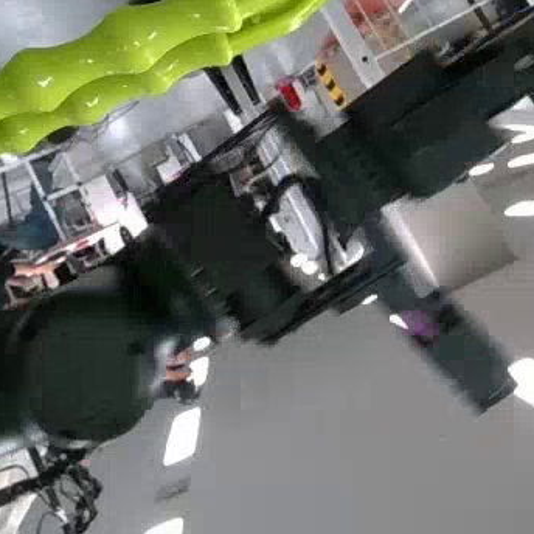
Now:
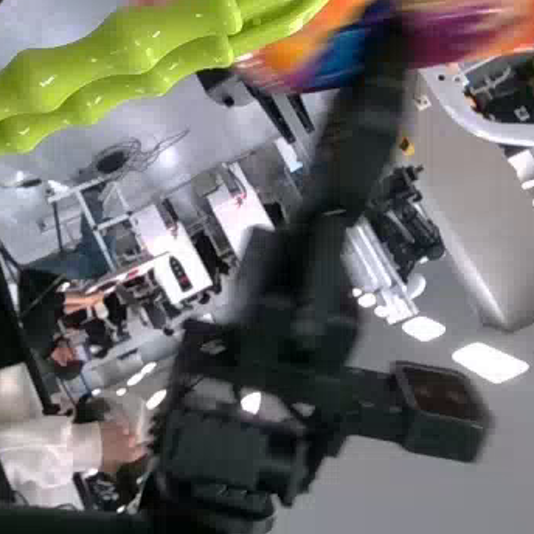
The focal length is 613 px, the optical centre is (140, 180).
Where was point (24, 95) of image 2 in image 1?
moved
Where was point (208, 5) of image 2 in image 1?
moved
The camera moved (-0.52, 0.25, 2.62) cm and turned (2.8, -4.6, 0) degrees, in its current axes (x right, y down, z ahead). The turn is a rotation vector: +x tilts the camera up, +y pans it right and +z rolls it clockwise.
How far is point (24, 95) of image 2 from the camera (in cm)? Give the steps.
Match in image 1: it moved, so can't triangulate
Depth ≈ 13.9 cm
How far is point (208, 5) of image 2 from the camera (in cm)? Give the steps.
Match in image 1: it moved, so can't triangulate
Depth ≈ 13.8 cm
